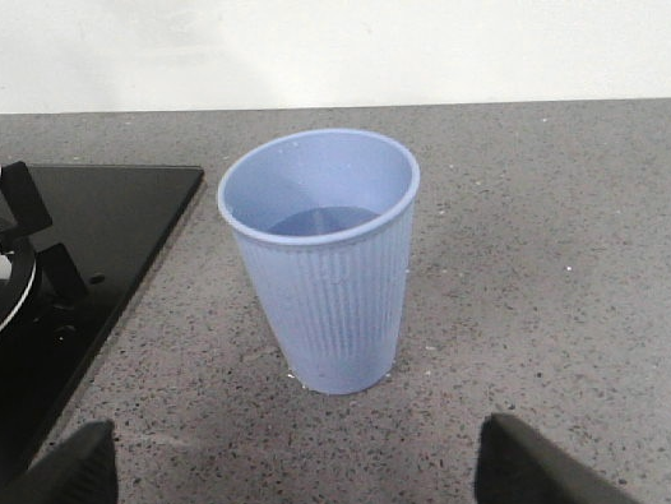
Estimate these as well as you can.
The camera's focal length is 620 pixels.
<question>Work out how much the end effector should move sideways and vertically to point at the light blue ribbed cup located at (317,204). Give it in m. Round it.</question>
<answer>Right by 0.01 metres, up by 0.01 metres</answer>
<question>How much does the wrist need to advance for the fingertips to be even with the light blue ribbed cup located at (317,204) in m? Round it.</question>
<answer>0.18 metres</answer>
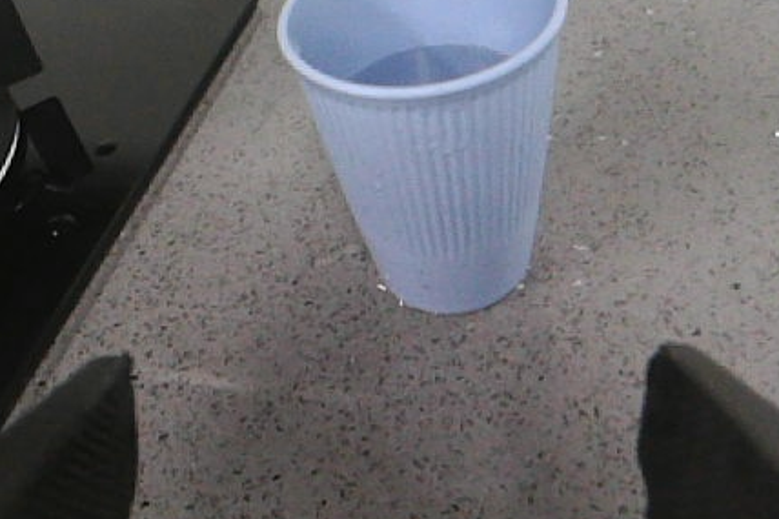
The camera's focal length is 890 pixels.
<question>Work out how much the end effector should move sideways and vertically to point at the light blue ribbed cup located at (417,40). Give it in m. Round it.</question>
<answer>Right by 0.01 metres, up by 0.01 metres</answer>
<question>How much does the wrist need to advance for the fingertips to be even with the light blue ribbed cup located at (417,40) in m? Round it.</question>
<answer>0.18 metres</answer>
